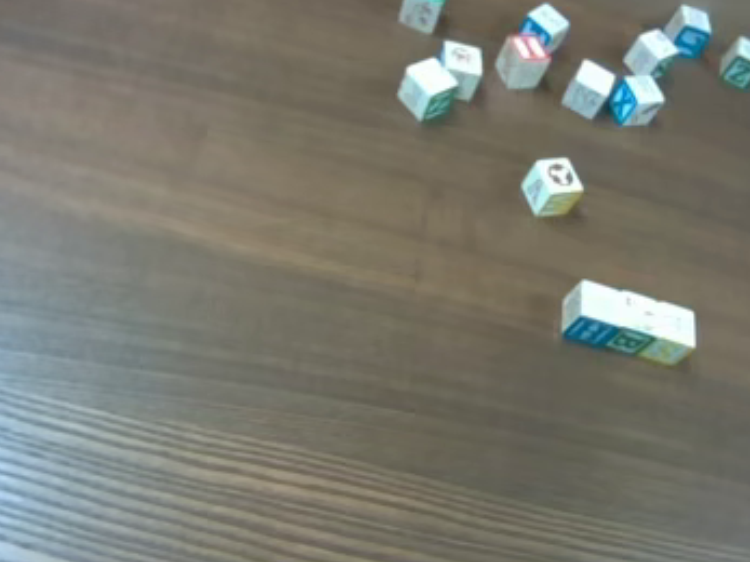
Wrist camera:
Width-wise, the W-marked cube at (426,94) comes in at 0.044 meters.
